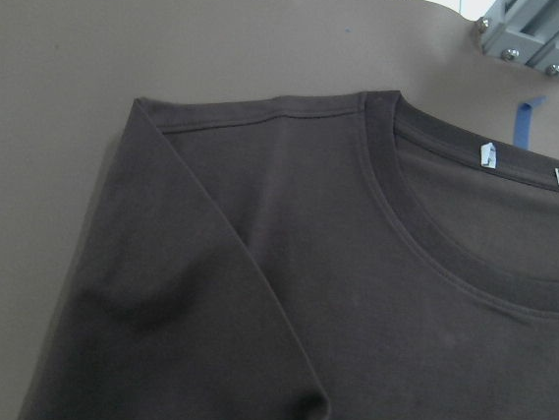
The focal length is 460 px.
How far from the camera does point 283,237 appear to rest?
235 mm

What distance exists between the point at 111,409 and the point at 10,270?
0.254 feet

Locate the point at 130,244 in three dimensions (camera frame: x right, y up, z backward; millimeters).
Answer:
(-71, -16, -215)

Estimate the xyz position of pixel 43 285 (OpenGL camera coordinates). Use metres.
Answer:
(-0.107, -0.034, -0.204)

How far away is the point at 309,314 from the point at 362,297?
2.9 cm

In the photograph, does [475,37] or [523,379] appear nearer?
[523,379]

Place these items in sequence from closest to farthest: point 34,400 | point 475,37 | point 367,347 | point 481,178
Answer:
point 34,400, point 367,347, point 481,178, point 475,37

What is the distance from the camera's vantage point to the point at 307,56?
0.926 feet

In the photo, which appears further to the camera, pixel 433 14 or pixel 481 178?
pixel 433 14

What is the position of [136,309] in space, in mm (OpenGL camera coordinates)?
(-65, -45, -205)

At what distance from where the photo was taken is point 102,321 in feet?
0.662

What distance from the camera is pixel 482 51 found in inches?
12.06

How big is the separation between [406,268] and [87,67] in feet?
0.669

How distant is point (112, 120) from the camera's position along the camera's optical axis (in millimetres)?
241

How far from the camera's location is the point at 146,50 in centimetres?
26.2

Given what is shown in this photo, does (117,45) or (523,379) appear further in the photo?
(117,45)

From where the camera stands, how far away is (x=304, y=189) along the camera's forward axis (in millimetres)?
247

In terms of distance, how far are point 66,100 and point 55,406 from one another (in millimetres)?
151

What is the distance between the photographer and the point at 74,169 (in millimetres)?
227

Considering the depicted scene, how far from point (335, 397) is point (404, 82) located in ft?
0.627

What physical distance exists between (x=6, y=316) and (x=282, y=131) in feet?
0.538

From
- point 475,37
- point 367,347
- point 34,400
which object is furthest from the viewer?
point 475,37

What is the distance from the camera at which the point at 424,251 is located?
24.7cm
